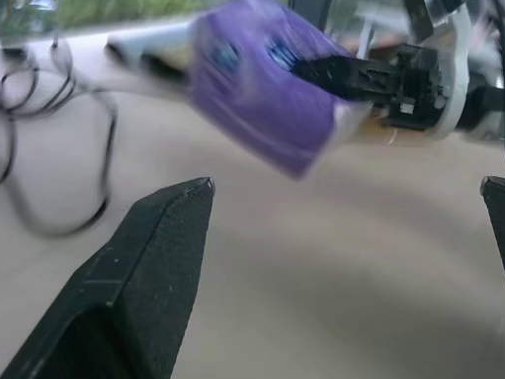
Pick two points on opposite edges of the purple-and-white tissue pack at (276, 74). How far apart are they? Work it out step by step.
Physical size ≈ 10.3 cm
Opposite edges: (232, 136), (312, 25)
Apparent size = √((312 − 232)² + (136 − 25)²) = 137 px
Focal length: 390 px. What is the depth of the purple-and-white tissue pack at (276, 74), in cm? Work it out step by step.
Distance = focal length × physical size ÷ apparent size = 390 × 10.3 ÷ 137 = 29.3 cm
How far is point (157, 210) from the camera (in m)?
0.074
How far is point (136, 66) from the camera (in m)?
0.509
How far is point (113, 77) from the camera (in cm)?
50.5
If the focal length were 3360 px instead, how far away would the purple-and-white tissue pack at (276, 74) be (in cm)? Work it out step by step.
Distance = focal length × physical size ÷ apparent size = 3360 × 10.3 ÷ 137 = 252.6 cm
